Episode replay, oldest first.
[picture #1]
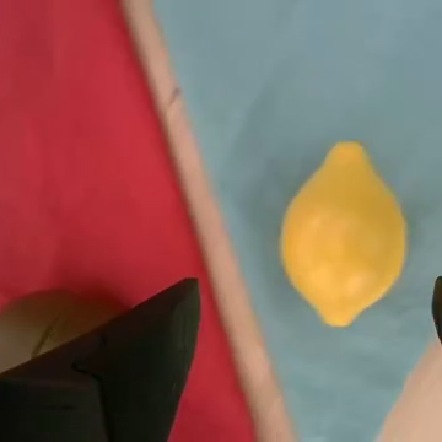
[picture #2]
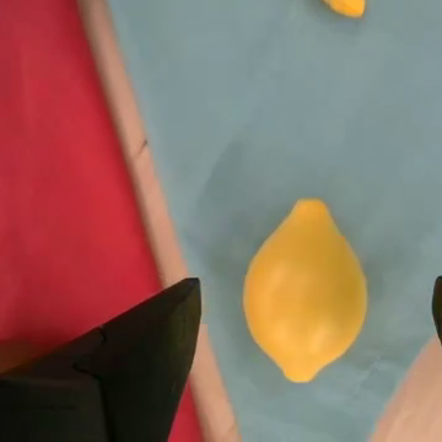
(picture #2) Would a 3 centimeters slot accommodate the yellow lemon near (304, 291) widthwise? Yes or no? no
